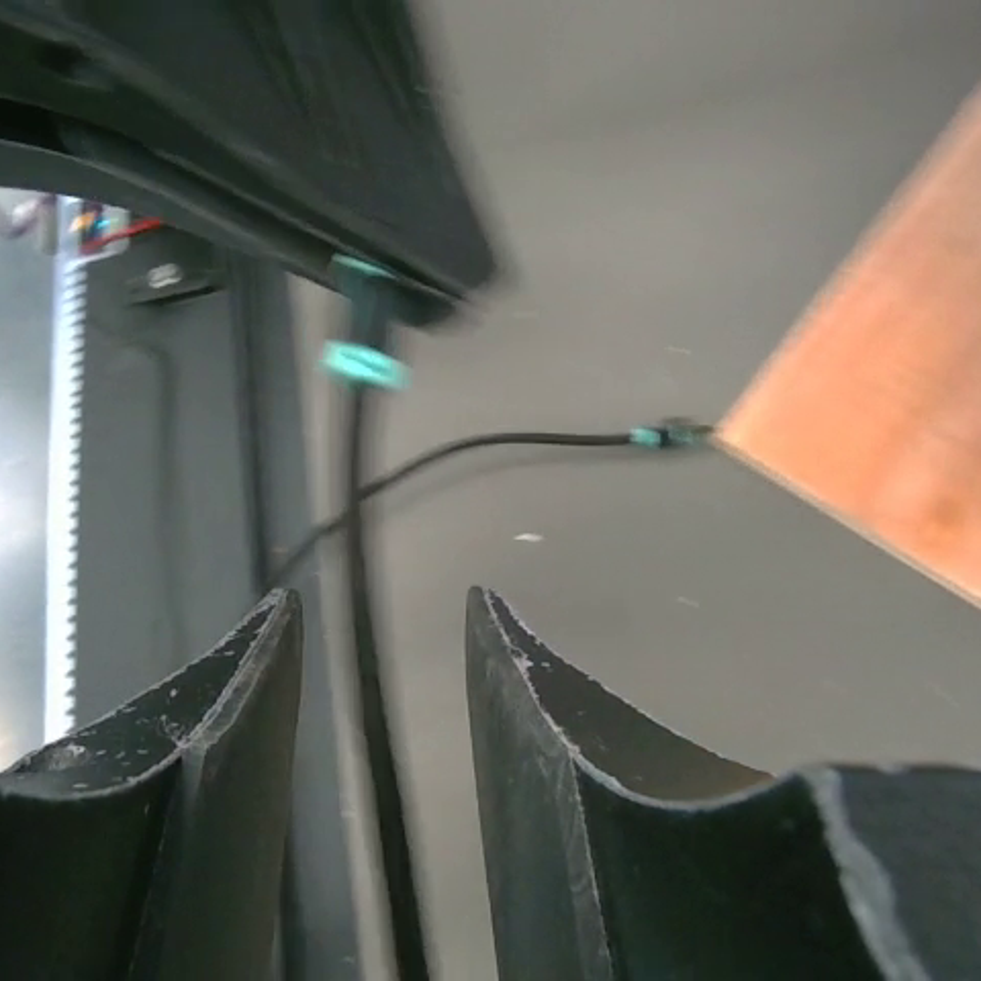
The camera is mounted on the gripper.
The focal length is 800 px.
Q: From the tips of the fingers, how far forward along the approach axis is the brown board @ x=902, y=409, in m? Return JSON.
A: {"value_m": 0.226}
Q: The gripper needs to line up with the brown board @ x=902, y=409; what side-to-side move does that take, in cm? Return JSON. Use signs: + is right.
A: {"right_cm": 26.9}
